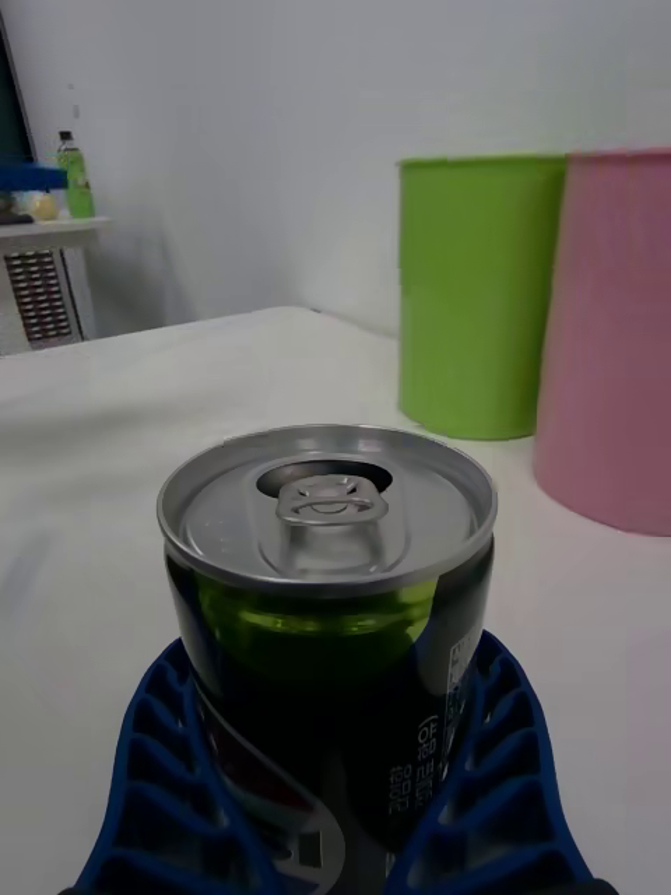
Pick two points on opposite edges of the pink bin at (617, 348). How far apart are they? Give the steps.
Actual span: about 21.9 cm
Edges: (602, 153), (602, 523)
Span in pixels = 523 - 153 = 370 px
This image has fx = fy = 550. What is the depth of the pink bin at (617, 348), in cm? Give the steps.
Depth = focal length * actual span / span in pixels = 550 * 21.9 / 370 = 32.6 cm
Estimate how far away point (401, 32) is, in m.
0.602
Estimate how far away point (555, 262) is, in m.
0.355
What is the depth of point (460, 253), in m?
0.411
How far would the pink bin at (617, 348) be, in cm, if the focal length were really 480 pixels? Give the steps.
Depth = focal length * actual span / span in pixels = 480 * 21.9 / 370 = 28.4 cm
